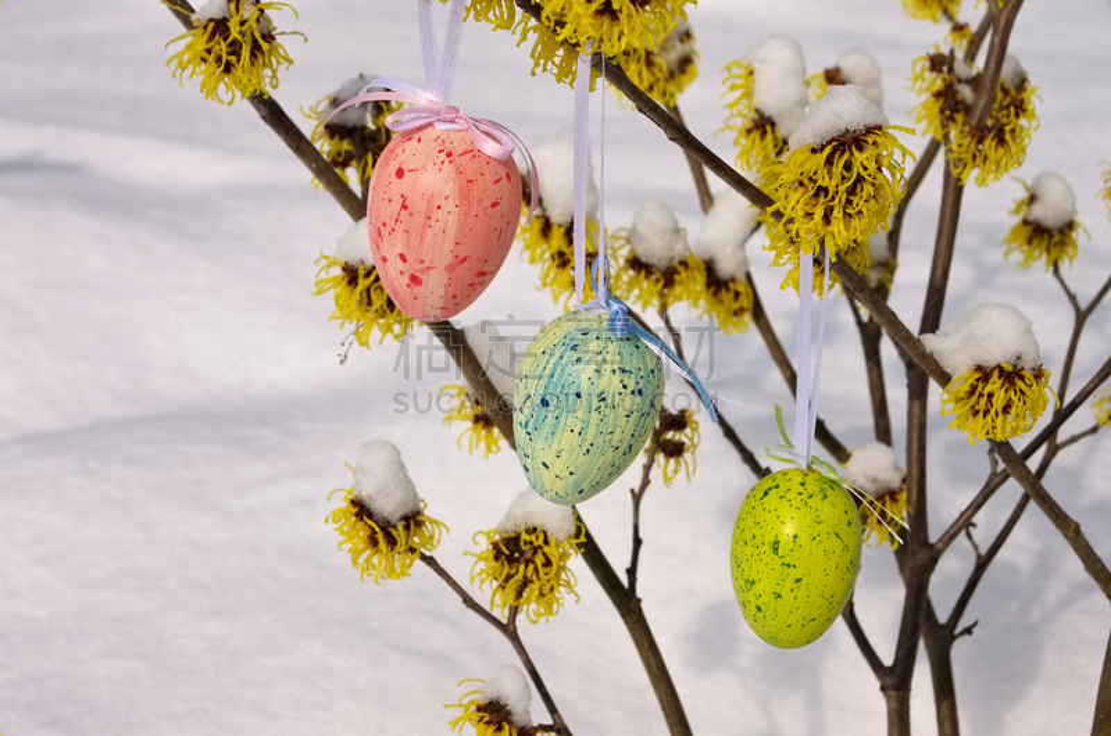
The camera sees the white hanging ribbon seen at (582, 167) at a depth of 13 inches.
